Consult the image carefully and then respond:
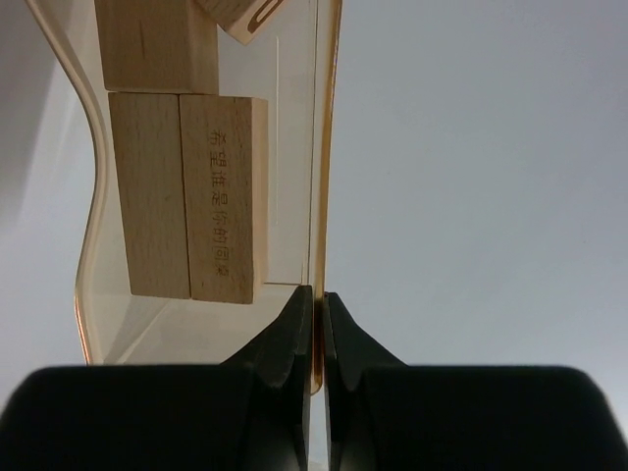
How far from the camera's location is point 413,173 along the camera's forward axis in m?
0.466

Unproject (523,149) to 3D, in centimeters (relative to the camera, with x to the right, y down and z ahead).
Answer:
(24.4, -10.9, 46.2)

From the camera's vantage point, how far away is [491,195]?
47.3 centimetres

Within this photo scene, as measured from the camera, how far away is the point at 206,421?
31 millimetres

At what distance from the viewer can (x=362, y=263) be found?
1.609 ft

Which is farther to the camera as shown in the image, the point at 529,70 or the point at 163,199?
the point at 529,70

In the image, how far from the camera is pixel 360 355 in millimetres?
82

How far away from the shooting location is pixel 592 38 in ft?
1.452

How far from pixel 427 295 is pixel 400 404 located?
49.3cm

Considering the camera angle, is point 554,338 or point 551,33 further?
point 554,338

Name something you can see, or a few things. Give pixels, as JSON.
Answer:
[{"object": "translucent orange-tan tray", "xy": [325, 118]}, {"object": "wood blocks", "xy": [186, 196]}]

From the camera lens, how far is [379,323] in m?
0.510

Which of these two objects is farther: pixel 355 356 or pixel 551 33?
pixel 551 33

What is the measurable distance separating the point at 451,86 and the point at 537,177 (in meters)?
0.153

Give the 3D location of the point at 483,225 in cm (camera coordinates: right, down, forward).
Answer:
(20.3, -1.9, 48.2)

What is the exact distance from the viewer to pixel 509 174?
0.468 meters

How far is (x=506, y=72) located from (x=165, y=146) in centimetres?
44.6
